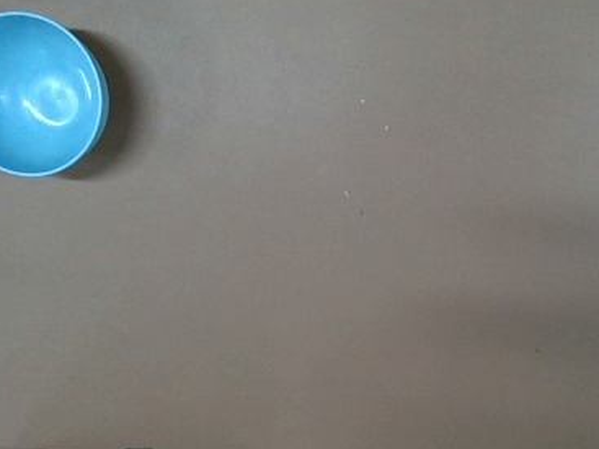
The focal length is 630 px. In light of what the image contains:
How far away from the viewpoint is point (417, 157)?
576 millimetres

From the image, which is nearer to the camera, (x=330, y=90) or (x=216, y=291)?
(x=330, y=90)

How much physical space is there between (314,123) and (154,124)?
148 millimetres

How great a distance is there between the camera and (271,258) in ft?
1.998

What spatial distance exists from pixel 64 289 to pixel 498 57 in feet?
1.524

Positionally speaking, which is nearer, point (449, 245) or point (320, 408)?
point (449, 245)

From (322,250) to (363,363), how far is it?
118 mm

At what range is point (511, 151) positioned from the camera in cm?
56.2

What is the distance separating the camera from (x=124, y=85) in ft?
1.990

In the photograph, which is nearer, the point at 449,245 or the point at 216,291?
the point at 449,245

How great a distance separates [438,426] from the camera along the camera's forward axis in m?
0.609

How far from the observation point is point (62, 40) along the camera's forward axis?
575 mm

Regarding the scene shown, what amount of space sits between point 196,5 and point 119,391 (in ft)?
1.235

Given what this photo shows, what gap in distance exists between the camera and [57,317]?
0.648m

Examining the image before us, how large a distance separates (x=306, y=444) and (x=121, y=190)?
306 mm

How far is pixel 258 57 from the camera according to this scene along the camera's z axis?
585mm

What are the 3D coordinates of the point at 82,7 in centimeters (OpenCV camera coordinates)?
(-19.1, -19.4, 60.2)

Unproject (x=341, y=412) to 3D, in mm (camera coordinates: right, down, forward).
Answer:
(43, 186, 621)

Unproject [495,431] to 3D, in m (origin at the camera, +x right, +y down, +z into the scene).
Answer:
(0.194, 0.206, 0.601)

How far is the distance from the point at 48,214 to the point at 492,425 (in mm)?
475

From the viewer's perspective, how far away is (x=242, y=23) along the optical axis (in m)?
0.583
